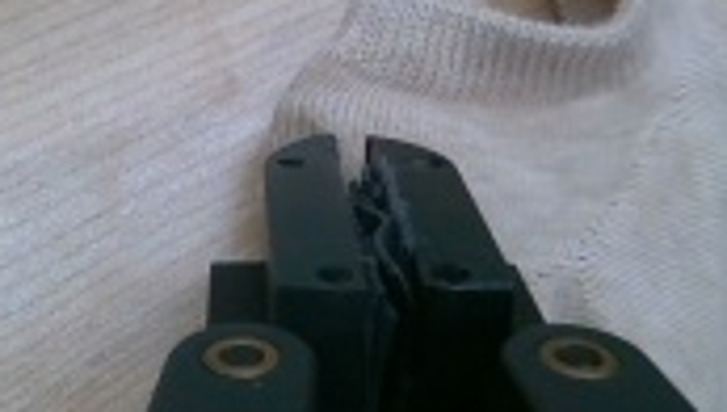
**Taking 30 centimetres as the threshold, is the spot at pixel (161, 174) beyond it from the camera? Reply YES or NO.**
NO

**What depth would a depth sensor at the camera report for the spot at pixel (296, 65) (cm)? Number only.**
12.4

**The spot at pixel (313, 86) — depth (cm)? Number only.**
11.7

**Is the spot at pixel (140, 363) at less than 5 centimetres from the camera? Reply YES or NO.**
NO

